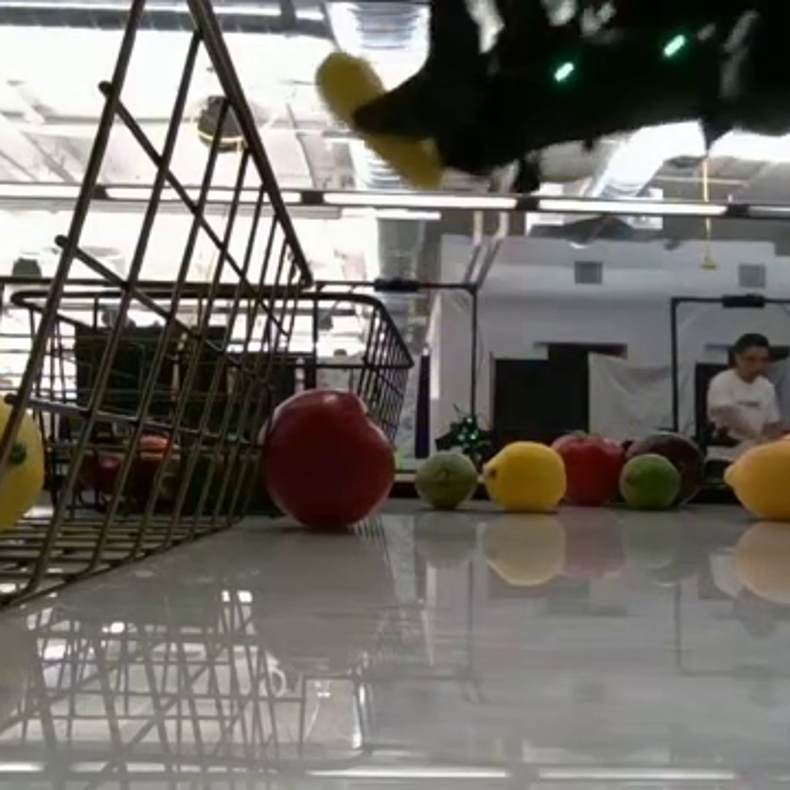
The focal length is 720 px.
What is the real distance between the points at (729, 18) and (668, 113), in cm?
6.2
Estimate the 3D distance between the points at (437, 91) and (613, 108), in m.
0.108
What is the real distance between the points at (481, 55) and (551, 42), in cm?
7.5
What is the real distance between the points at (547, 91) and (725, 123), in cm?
9.9
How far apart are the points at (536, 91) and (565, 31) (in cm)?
3.7
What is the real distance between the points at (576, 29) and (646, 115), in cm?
6.3
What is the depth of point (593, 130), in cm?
41.8
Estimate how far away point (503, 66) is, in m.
0.418
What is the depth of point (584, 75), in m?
0.398
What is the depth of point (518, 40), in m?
0.412
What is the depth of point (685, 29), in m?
0.380
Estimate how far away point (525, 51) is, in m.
0.419
